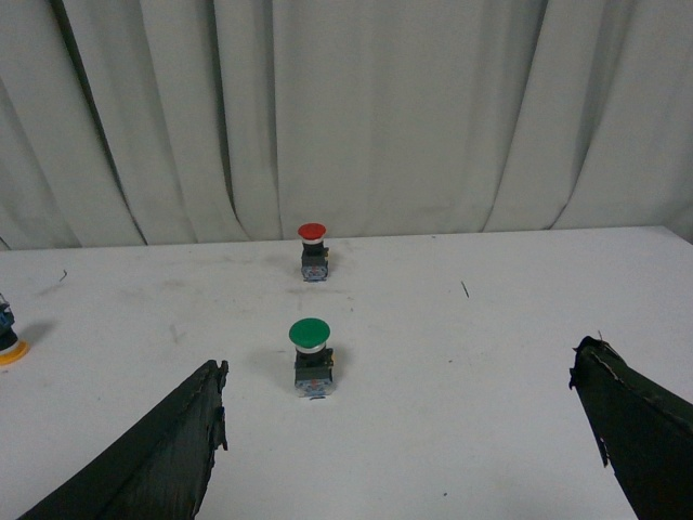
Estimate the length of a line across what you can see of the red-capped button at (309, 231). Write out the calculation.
Physical span ≈ 3.6 cm
Endpoints: (298, 231), (325, 231)
Apparent span = 325 − 298 = 27 px
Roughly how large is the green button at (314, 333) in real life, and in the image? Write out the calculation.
Physical span ≈ 3.7 cm
Endpoints: (289, 333), (329, 333)
Apparent span = 329 − 289 = 40 px
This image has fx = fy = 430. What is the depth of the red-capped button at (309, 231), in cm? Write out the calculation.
Distance = focal length × physical span / apparent span = 430 × 3.6 / 27 = 57.3 cm
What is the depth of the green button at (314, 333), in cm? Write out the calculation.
Distance = focal length × physical span / apparent span = 430 × 3.7 / 40 = 39.8 cm
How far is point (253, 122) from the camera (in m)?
0.59
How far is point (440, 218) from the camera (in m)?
0.69
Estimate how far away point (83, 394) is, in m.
0.44
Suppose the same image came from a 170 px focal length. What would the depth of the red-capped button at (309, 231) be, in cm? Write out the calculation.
Distance = focal length × physical span / apparent span = 170 × 3.6 / 27 = 22.7 cm
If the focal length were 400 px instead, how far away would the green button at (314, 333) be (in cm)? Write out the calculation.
Distance = focal length × physical span / apparent span = 400 × 3.7 / 40 = 37.0 cm
